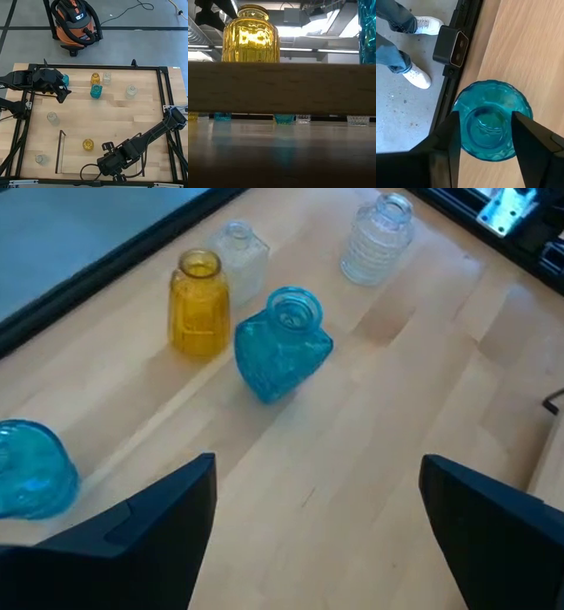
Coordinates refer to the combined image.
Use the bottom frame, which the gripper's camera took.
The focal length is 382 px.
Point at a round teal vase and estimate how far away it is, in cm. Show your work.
Position in the image: (10, 470)
Opposite edges: (11, 517), (13, 419)
Apparent span = √((13 − 11)² + (517 − 419)²) = 98 px
Physical span ≈ 6.8 cm
Distance = focal length × physical span ÷ apparent span = 382 × 6.8 ÷ 98 = 26.5 cm
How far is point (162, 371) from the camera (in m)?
0.397
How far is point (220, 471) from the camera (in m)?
0.367
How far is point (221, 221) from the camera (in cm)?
50.1
